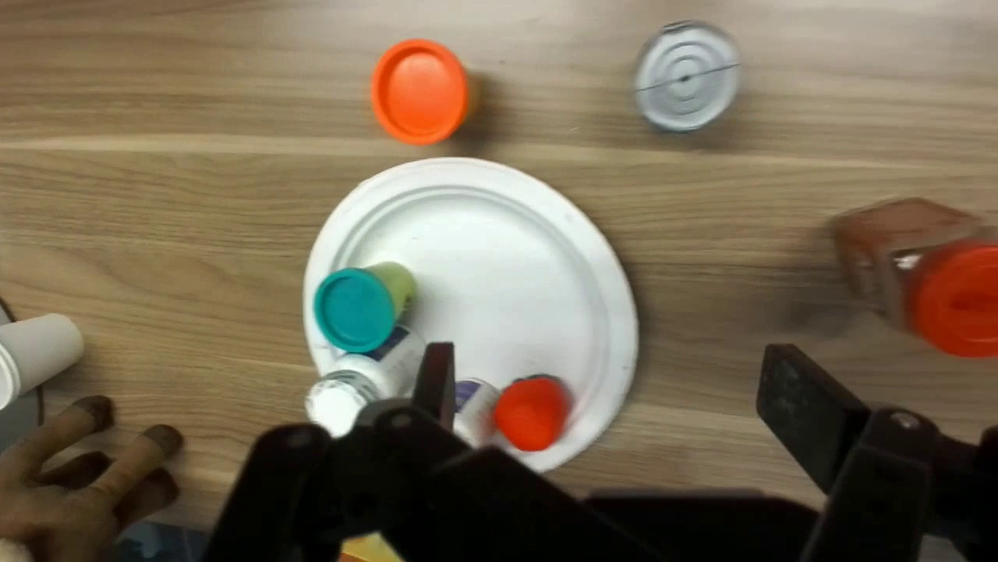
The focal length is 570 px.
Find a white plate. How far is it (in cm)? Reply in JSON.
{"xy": [525, 297], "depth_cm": 36.4}
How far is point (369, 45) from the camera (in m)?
0.343
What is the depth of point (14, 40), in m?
0.402
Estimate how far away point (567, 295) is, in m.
0.356
